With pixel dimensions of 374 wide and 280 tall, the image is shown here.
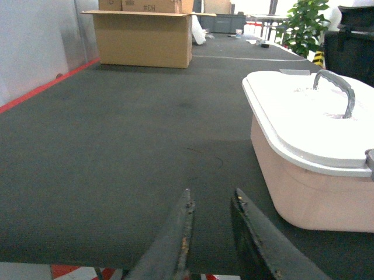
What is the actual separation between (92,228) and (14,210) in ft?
0.450

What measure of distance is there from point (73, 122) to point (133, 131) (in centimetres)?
18.0

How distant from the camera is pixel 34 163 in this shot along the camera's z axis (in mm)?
479

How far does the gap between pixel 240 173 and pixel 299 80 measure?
0.223 metres

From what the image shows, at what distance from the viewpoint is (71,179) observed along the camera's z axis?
43.9 centimetres

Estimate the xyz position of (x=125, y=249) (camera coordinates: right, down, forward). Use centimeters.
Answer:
(-9.4, 15.1, 33.8)

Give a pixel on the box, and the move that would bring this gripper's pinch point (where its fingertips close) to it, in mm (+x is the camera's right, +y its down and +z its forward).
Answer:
(309, 176), offset (134, 14, 179)

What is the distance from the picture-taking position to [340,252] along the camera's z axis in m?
0.327

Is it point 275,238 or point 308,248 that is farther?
point 308,248

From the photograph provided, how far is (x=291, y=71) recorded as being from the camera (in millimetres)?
508

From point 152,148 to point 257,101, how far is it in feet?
0.867

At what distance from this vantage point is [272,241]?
69 mm

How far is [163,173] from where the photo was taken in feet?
1.514

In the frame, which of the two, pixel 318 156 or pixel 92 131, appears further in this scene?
pixel 92 131

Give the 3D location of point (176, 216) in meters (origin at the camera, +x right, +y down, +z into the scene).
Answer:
(-0.005, 0.024, 0.080)

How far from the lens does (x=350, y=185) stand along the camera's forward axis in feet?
0.916

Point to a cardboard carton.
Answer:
[143,38]

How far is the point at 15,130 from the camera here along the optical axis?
0.598m
